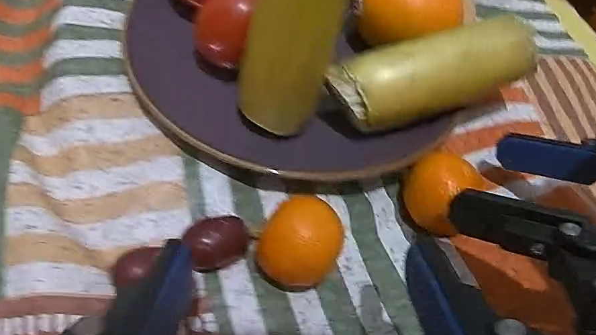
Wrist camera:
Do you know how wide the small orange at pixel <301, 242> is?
~0.028 m
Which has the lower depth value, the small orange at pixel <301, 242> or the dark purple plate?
The small orange
